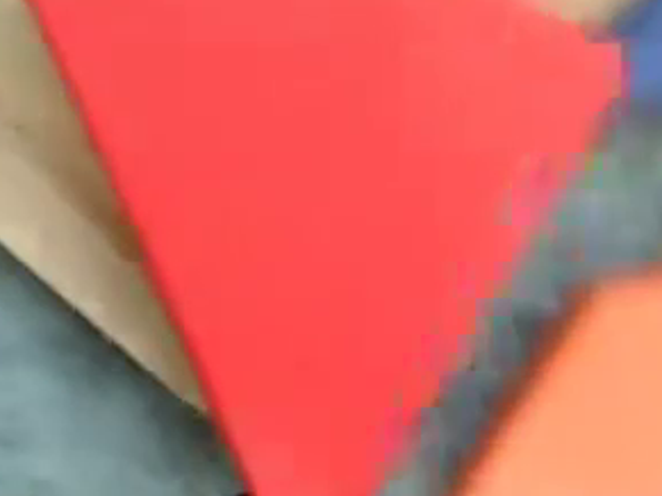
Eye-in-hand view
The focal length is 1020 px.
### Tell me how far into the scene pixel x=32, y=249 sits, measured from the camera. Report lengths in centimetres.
10.9 cm

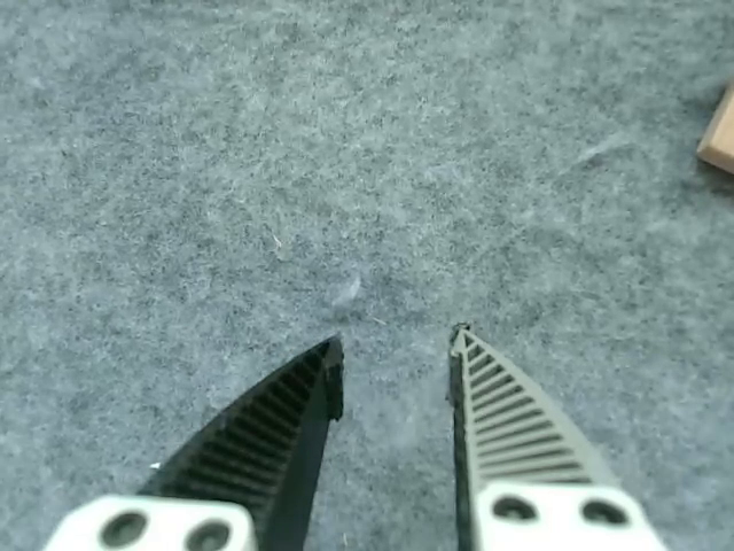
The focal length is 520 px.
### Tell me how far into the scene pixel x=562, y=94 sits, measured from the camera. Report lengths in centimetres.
14.8 cm

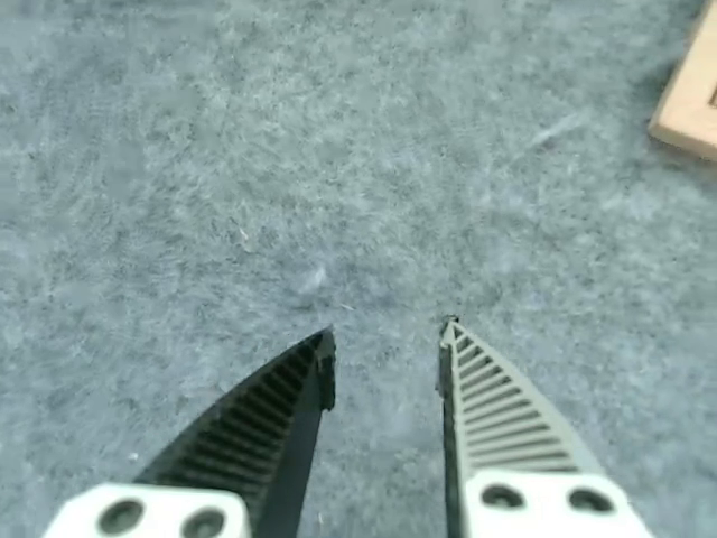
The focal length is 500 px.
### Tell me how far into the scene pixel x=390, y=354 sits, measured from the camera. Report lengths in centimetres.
14.6 cm

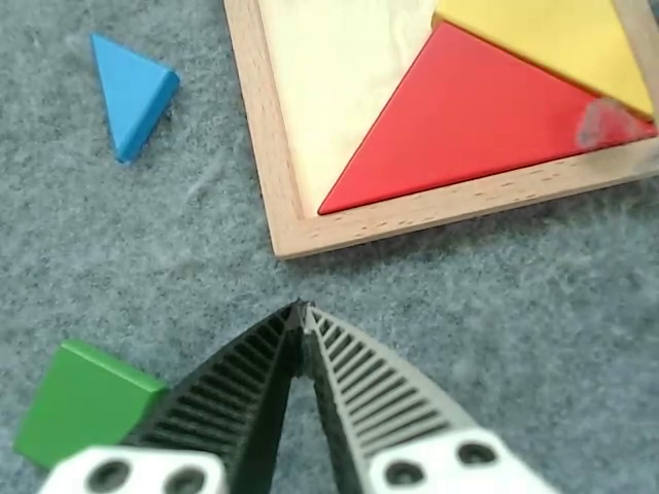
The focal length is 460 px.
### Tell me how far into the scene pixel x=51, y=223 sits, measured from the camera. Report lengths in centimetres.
15.7 cm

